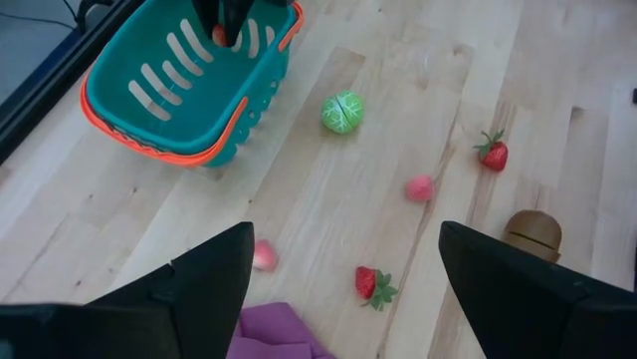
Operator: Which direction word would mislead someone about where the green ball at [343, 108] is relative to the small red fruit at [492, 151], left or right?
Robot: Right.
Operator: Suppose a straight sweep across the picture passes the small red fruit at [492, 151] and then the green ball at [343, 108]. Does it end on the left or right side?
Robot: Left.
